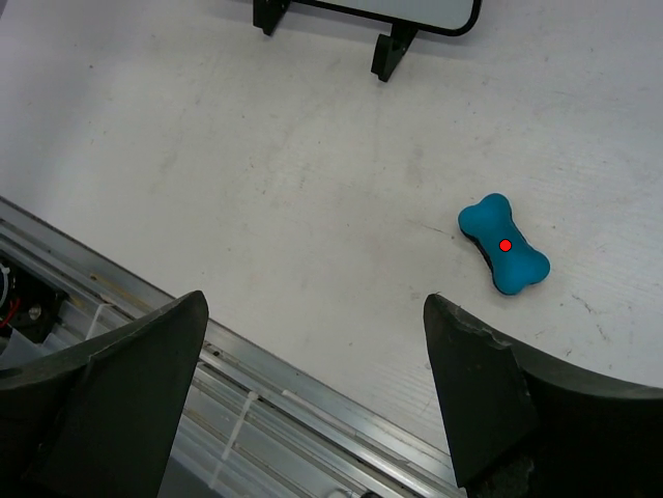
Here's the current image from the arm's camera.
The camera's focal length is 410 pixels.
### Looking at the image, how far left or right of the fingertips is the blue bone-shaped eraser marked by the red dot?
right 13.0 centimetres

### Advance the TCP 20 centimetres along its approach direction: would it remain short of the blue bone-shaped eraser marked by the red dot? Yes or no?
no

